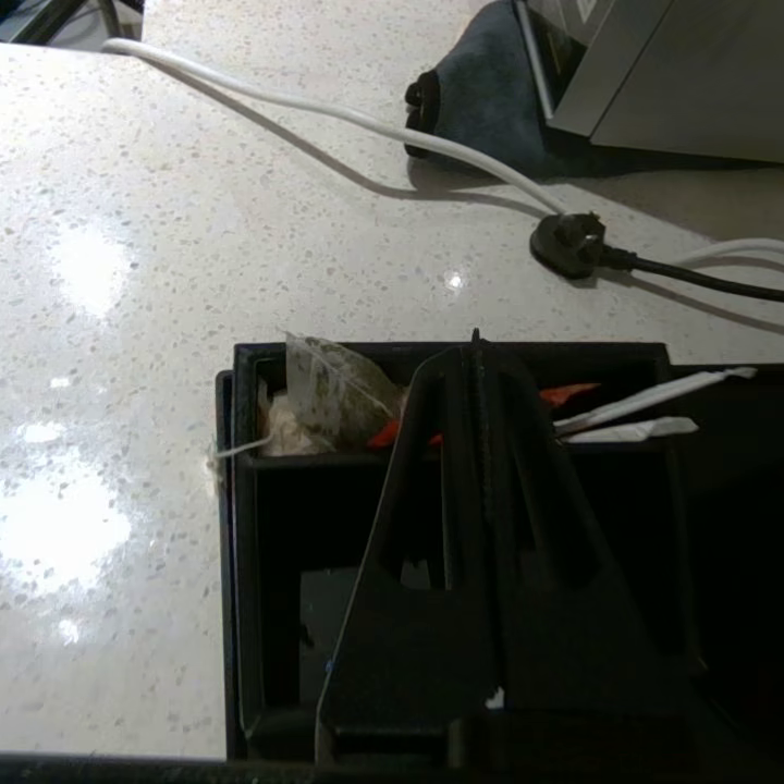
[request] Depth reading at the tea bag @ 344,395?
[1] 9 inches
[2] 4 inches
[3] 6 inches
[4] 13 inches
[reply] 1
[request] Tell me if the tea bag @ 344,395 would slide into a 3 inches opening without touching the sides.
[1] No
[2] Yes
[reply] 2
